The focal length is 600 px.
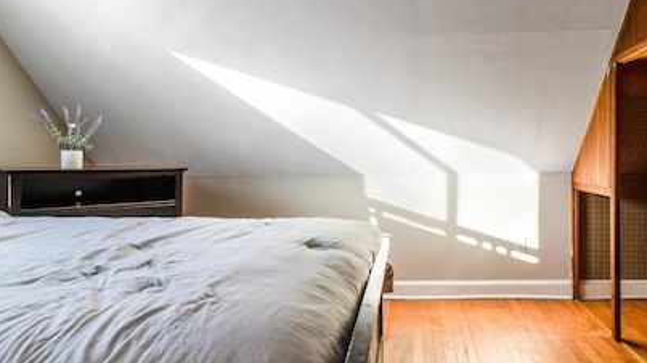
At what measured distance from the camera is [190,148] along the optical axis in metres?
4.03

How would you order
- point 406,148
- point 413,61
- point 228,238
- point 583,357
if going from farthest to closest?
point 406,148 > point 413,61 > point 583,357 > point 228,238

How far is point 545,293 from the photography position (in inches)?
149

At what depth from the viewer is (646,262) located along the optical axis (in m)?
3.70

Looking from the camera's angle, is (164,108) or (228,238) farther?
(164,108)

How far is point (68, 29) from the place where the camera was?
3.48 m

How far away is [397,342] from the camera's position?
2.98 metres

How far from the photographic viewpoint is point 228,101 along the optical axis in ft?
11.9

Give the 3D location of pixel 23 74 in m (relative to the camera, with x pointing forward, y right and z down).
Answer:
(3.84, -1.80, -0.63)

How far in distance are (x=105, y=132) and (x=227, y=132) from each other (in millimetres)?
845

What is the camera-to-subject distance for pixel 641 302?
11.8 feet

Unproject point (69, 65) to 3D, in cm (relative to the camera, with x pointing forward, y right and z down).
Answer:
(369, -147, -67)

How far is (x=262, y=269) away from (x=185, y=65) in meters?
2.36

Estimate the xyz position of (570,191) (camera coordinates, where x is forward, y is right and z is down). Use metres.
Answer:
(3.79, 1.63, 0.07)

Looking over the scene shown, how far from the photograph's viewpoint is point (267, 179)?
13.6 ft

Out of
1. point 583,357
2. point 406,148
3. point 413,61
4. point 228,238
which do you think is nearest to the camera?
point 228,238

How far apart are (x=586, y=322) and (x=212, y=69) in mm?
2557

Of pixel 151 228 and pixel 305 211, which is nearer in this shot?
pixel 151 228

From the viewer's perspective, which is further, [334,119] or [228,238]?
[334,119]

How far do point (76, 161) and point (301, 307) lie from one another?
9.07 ft

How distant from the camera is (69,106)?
4.00 meters

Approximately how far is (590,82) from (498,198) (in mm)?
995

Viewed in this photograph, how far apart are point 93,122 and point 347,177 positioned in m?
1.68
